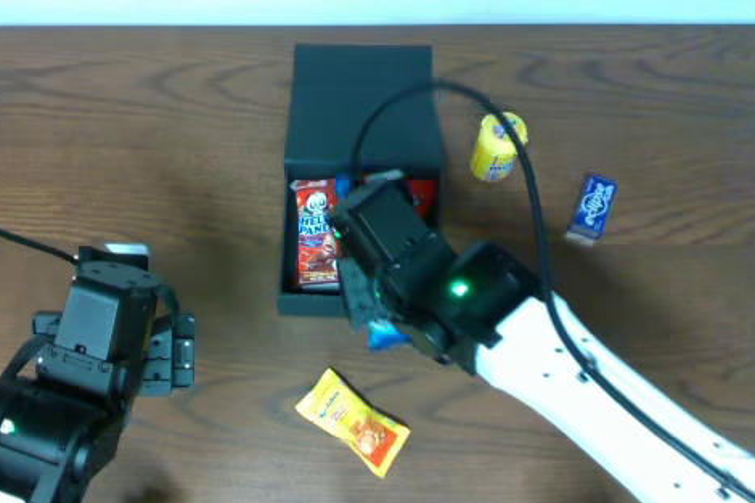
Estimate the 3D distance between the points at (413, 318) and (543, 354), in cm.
9.4
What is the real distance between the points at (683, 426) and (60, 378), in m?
0.393
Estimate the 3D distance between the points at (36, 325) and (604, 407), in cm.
45.4
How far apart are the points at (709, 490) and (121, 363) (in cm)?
37.5
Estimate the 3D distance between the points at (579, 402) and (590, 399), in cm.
0.7
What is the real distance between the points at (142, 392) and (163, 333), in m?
0.057
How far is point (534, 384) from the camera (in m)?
0.461
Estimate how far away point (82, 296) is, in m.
0.482
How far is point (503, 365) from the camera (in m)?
0.468
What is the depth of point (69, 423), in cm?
45.0
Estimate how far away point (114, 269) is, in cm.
52.8
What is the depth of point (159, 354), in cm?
62.4
